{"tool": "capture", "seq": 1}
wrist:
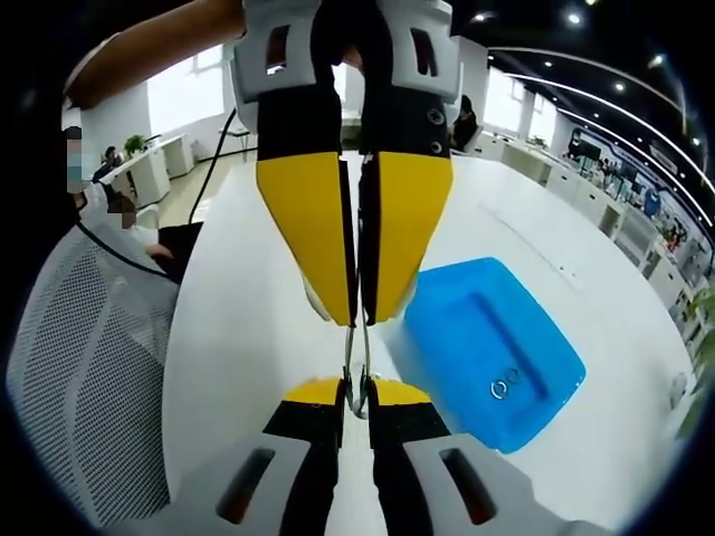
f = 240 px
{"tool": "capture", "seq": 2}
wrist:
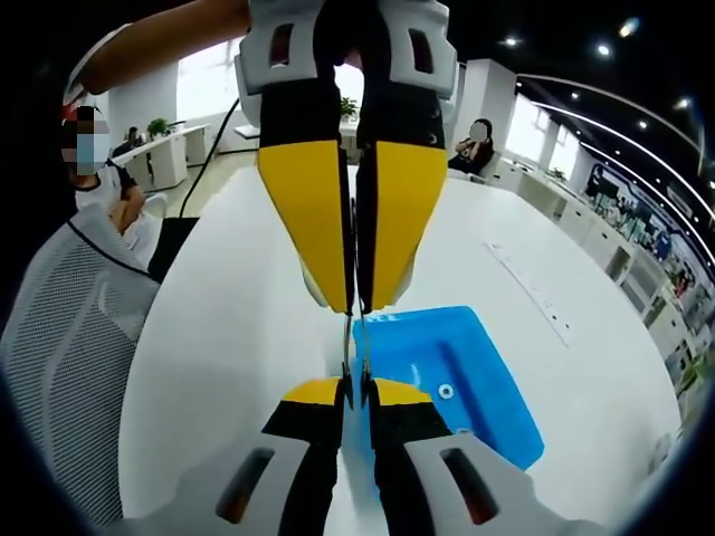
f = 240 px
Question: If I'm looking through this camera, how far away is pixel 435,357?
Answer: about 8.9 inches

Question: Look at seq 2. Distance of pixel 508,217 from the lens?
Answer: about 24.2 inches

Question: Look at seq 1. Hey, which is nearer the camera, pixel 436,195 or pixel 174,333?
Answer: pixel 436,195

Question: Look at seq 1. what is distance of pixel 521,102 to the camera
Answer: about 128.5 inches

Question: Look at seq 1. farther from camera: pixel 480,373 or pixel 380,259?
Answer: pixel 480,373

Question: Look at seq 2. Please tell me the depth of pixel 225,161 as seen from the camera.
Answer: about 130.2 inches

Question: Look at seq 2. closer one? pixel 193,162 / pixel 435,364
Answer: pixel 435,364

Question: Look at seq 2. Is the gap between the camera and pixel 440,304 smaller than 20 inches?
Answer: yes

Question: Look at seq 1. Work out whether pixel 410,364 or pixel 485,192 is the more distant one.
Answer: pixel 485,192

